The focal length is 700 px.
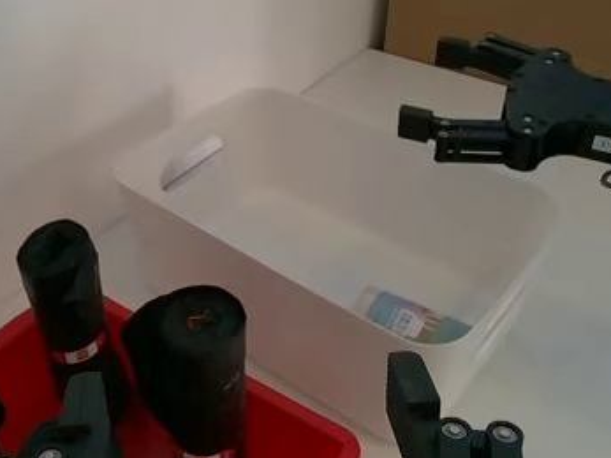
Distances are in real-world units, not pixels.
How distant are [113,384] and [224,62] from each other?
1.249 ft

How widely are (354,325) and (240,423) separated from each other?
0.302 ft

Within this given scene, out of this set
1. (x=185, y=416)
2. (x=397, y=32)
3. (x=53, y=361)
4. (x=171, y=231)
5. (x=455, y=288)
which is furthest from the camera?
(x=397, y=32)

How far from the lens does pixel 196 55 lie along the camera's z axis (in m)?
0.67

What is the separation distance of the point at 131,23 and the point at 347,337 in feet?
1.08

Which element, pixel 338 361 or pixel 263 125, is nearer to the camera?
pixel 338 361

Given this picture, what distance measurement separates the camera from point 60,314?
39.0 centimetres

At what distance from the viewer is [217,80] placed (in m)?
0.71

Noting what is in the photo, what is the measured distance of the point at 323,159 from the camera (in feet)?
2.12

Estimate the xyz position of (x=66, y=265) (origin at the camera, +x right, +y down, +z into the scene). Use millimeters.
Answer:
(-134, 20, 379)

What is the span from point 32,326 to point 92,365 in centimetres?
6.5

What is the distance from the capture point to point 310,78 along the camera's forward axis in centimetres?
88.2

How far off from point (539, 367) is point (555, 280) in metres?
0.10

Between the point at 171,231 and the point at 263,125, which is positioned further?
the point at 263,125

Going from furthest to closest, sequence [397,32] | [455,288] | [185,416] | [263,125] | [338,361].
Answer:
1. [397,32]
2. [263,125]
3. [455,288]
4. [338,361]
5. [185,416]

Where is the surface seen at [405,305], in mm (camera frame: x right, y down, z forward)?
(79, 61, 586)

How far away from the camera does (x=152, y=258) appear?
1.832 feet

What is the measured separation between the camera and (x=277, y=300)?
1.541 feet

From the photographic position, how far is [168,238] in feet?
1.71

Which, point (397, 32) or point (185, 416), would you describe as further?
point (397, 32)

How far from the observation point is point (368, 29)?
3.171 ft

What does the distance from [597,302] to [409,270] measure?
6.07 inches

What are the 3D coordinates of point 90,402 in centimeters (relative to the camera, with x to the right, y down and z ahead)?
(-5.4, 4.3, 17.3)
